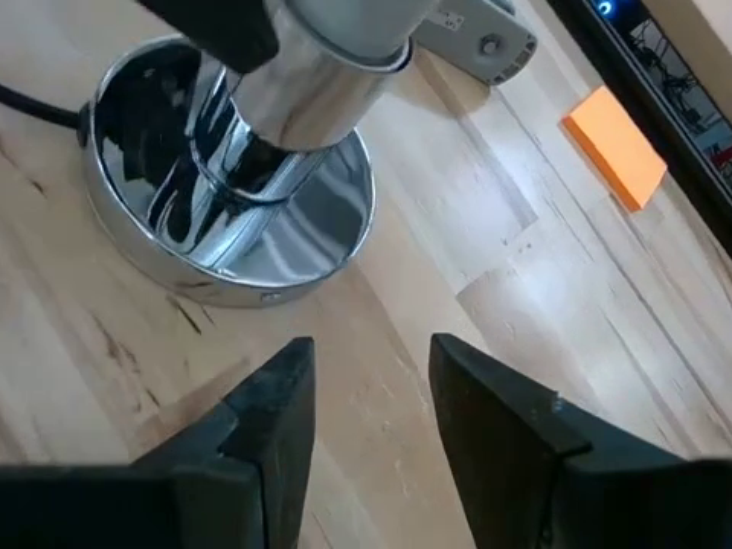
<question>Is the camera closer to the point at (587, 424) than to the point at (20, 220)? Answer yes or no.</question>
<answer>Yes</answer>
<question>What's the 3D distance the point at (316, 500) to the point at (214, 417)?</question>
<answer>91 mm</answer>
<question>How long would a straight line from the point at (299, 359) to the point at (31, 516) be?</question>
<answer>55 mm</answer>
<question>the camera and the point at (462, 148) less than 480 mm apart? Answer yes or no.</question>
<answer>Yes</answer>
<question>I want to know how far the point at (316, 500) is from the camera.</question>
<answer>145 mm</answer>
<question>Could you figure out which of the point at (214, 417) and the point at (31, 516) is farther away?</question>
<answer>The point at (214, 417)</answer>
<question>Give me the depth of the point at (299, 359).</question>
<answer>89 mm</answer>
